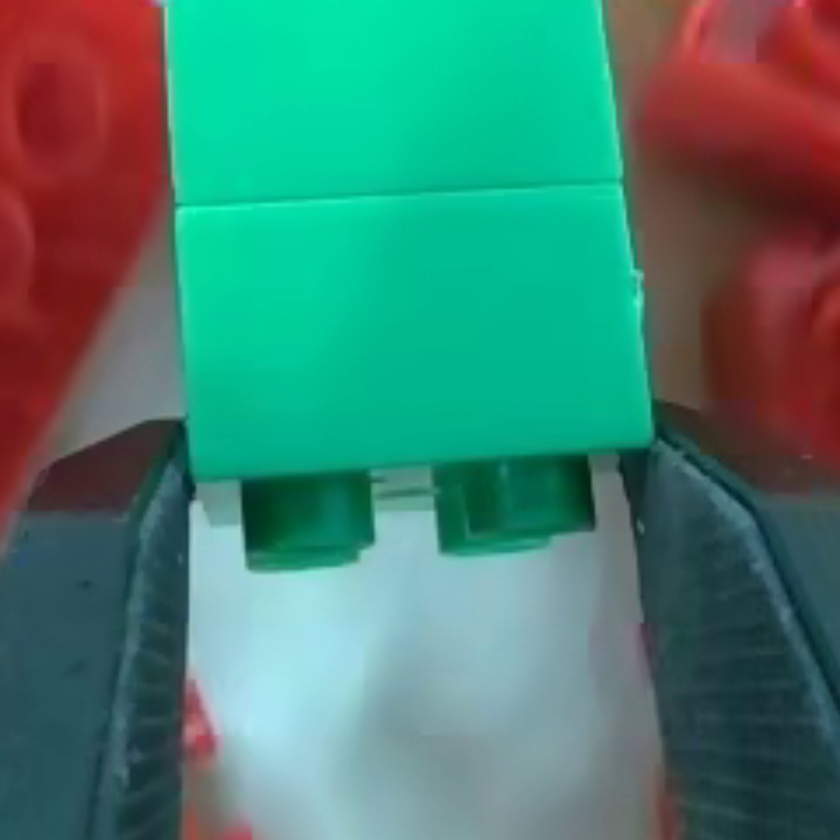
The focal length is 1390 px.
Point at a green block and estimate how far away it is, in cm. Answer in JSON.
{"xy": [337, 71], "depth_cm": 9.5}
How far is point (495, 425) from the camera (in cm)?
9.1
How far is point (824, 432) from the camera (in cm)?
11.9
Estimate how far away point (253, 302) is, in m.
0.09
